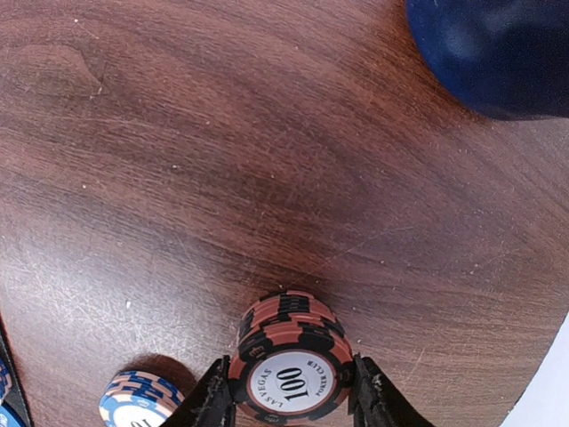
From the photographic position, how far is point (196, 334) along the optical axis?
0.357 feet

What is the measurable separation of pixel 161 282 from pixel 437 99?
12.9 centimetres

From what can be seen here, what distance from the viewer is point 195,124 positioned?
98 mm

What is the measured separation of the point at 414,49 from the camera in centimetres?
10.1

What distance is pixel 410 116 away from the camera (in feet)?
0.343

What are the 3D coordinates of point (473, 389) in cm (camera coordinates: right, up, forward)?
(10.7, -10.3, 13.0)

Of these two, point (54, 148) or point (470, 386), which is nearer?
point (54, 148)

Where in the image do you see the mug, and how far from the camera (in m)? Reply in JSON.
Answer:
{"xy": [498, 52], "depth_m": 0.062}

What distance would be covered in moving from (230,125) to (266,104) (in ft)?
0.047

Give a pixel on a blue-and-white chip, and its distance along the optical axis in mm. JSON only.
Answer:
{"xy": [137, 400], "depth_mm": 93}

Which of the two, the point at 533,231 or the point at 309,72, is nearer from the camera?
the point at 309,72

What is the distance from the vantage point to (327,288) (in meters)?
0.111

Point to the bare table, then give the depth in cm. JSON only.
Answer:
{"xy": [178, 133], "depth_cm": 9.8}

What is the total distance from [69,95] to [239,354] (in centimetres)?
11.3

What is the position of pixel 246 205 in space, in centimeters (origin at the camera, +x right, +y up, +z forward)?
(-1.5, 0.2, 10.4)

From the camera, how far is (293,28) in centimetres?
9.6

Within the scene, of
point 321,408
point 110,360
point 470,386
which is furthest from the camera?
point 470,386

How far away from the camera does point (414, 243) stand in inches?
4.41

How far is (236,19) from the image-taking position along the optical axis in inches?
3.68

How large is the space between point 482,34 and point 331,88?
2.17 inches
